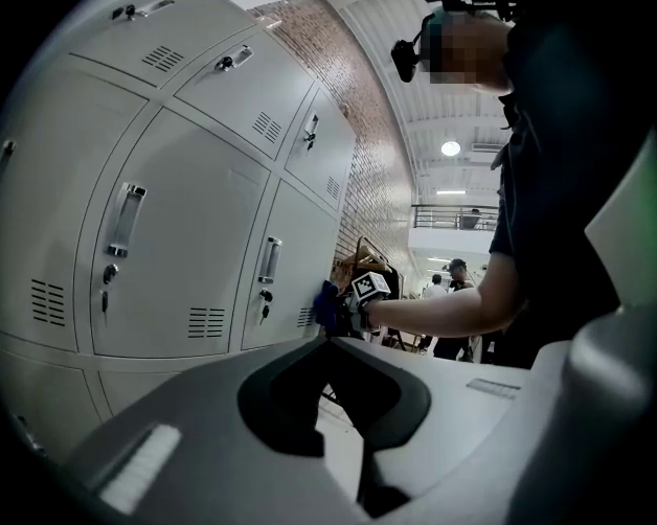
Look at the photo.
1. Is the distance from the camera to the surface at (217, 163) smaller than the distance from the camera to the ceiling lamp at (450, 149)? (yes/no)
Yes
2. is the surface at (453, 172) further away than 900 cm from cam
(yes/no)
No
